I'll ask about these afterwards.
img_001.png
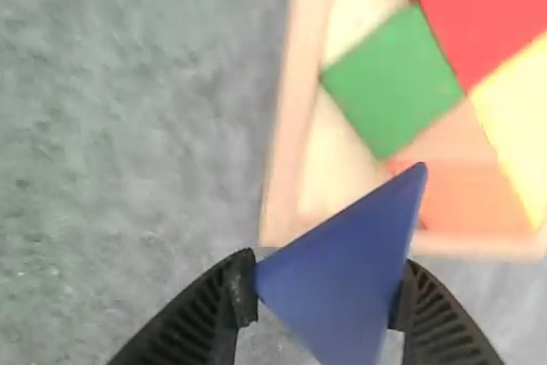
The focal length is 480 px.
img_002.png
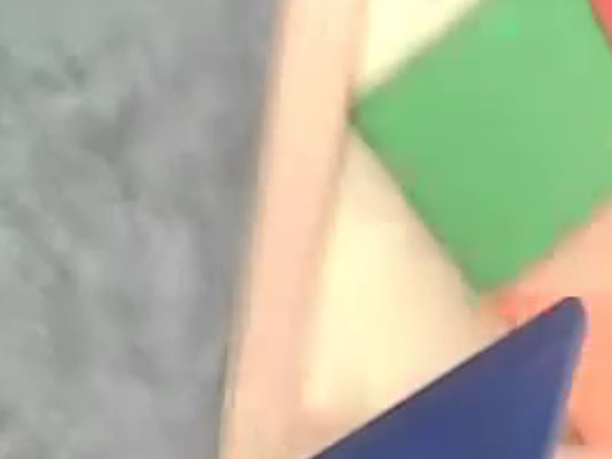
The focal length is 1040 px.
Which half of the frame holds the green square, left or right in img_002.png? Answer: Right
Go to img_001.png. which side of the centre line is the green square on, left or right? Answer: Right
